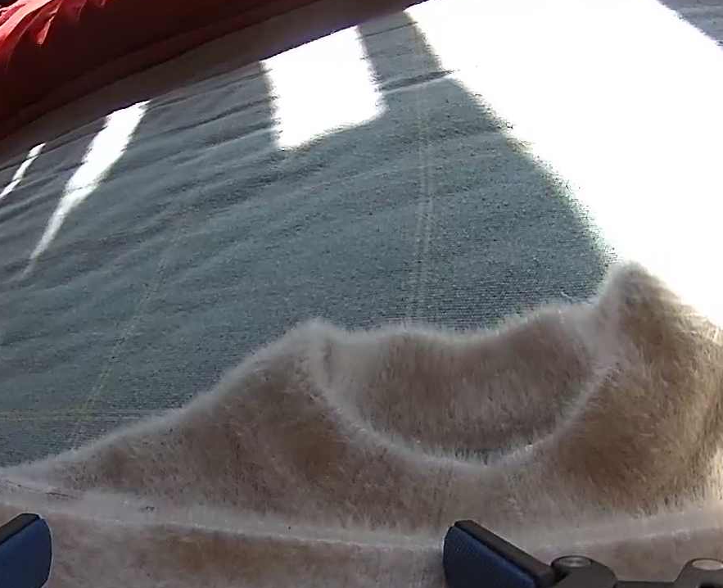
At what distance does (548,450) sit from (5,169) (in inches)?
27.11

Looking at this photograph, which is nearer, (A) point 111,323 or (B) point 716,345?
(B) point 716,345

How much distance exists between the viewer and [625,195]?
0.826 ft

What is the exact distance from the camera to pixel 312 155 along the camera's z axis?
0.371 metres

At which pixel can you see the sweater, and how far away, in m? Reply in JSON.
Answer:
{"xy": [434, 475], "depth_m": 0.171}

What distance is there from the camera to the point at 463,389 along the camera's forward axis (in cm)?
19.2

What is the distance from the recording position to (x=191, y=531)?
159mm

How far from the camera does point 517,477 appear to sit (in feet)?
0.547

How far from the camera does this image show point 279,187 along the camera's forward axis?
36.0cm

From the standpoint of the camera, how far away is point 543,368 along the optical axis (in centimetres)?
18.4

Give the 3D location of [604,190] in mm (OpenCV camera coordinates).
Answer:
(110, -49, 259)

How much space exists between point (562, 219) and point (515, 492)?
134mm

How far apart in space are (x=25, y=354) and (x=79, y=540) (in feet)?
0.669

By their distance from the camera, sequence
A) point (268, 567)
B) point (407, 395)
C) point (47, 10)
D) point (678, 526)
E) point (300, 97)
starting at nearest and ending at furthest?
point (678, 526), point (268, 567), point (407, 395), point (300, 97), point (47, 10)

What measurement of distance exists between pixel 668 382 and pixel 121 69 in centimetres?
70.5

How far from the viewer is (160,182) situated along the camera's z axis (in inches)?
16.83

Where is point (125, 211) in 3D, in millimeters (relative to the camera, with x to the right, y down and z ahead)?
(-167, -63, 417)

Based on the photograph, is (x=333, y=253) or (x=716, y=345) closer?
(x=716, y=345)
